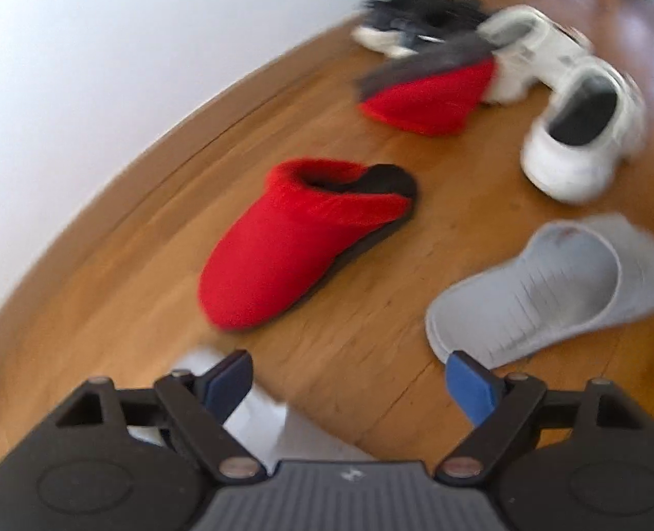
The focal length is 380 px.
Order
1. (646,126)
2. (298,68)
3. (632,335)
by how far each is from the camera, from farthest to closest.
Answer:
(298,68), (646,126), (632,335)

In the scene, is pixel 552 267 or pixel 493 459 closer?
pixel 493 459

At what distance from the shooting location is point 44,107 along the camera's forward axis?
1.187 feet

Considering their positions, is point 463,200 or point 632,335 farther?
point 463,200

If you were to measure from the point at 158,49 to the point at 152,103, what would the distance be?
7.7 cm

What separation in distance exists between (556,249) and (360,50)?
0.52 m

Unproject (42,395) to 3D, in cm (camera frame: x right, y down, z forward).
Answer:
(-36.6, 16.3, 37.1)

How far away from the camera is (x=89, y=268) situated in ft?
1.54

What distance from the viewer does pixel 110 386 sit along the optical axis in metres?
0.09

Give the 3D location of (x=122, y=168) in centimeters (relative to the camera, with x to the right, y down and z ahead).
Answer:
(-29.2, -13.6, 48.0)

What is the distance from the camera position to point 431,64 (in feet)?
1.07

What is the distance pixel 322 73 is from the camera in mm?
591

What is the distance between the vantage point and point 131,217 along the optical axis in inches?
19.75

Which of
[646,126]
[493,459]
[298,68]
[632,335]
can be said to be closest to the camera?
[493,459]

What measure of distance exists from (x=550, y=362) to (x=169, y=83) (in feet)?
1.83

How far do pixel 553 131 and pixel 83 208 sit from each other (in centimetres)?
57.9

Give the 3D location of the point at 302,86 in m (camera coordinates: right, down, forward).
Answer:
(-0.043, -0.291, 0.579)

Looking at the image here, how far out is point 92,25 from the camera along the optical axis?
350 millimetres

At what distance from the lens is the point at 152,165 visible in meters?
0.50

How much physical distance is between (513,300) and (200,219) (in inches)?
14.22

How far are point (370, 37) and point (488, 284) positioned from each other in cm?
46.7

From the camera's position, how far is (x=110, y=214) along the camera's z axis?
488 millimetres
